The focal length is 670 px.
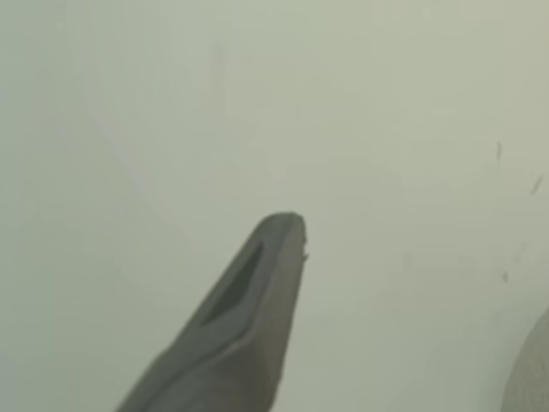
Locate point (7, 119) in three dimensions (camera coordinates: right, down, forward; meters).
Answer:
(-0.224, -0.075, 0.656)

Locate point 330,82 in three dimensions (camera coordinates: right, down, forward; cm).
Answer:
(4.8, -10.5, 57.0)

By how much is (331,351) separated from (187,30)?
0.326 meters

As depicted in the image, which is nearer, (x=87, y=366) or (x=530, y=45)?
(x=530, y=45)

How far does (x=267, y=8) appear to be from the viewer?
1.838ft

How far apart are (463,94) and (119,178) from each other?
31.8 centimetres

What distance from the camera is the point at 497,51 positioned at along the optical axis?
0.522m

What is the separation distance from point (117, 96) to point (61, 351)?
0.918 feet

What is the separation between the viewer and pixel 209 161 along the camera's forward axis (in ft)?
2.048

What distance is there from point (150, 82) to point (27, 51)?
10.4cm

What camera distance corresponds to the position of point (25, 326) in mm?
739

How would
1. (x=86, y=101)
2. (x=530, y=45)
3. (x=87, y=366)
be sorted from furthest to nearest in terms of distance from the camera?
(x=87, y=366), (x=86, y=101), (x=530, y=45)

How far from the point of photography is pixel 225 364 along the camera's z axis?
90 millimetres

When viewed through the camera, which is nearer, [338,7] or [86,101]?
[338,7]

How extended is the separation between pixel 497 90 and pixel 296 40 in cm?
17.3

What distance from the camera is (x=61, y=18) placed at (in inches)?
23.95

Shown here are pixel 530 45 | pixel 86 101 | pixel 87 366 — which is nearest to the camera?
pixel 530 45

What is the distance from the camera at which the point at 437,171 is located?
0.573 meters

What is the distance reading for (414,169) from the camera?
0.578 meters

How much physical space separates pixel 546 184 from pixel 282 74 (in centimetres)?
24.9

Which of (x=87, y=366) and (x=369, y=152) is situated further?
(x=87, y=366)

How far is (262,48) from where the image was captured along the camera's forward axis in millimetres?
573

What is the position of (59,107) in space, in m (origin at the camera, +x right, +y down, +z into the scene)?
(-0.178, -0.085, 0.639)
